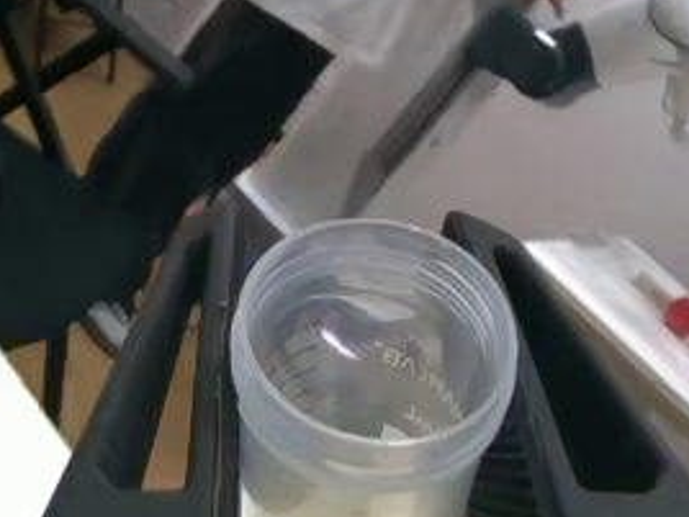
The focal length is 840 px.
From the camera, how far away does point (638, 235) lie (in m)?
2.959

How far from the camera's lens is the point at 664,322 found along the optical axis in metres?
1.711

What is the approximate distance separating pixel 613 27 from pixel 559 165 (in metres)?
1.359

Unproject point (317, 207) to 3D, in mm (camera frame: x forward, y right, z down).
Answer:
(2027, -69, -123)

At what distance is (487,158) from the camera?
319.5cm

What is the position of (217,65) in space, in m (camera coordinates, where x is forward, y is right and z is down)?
(1.430, -0.221, -0.331)

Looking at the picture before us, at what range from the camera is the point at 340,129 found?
198.1 centimetres

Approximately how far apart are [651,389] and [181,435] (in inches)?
33.65

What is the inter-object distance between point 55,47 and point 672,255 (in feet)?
7.290

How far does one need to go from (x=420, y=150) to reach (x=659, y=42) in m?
0.560

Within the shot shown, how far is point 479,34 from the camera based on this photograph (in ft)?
5.982

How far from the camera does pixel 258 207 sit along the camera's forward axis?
203.7cm

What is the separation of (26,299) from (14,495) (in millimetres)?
613

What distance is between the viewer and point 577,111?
118.92 inches

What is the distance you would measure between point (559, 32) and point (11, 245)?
1.295m

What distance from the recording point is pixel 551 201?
121.97 inches

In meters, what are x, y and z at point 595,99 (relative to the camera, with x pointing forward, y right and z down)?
(2.988, 0.864, -0.553)

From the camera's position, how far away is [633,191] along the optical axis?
295.3cm
